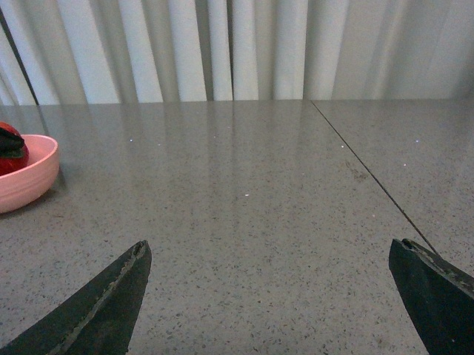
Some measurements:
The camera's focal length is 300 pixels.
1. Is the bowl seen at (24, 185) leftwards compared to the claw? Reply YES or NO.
YES
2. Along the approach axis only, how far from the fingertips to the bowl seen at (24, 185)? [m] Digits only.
0.189
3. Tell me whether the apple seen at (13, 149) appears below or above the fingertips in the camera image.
above
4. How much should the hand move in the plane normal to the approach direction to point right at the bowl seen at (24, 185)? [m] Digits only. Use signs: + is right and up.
[-0.234, -0.089]
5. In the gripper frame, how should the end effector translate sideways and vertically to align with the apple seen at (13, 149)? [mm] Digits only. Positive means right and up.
[-259, -64]
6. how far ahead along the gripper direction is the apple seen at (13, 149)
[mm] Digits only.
224
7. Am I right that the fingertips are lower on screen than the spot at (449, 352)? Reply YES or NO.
NO
